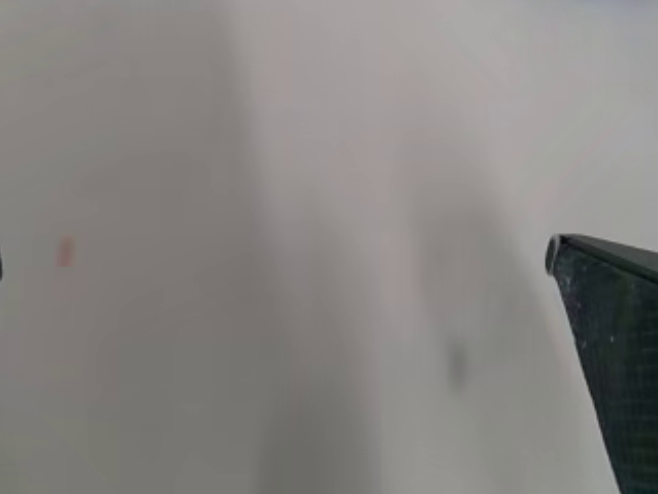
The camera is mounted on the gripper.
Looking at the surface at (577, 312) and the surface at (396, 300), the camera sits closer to the surface at (577, 312).
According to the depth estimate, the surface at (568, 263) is 10.3 cm from the camera.
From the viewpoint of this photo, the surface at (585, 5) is 17.8 cm away.
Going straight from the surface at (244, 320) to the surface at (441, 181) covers 4.6 cm.
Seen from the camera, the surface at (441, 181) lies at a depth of 15.6 cm.
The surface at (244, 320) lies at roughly 14.4 cm from the camera.
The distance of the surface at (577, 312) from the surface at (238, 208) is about 7.2 cm.
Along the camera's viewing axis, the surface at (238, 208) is 15.5 cm out.
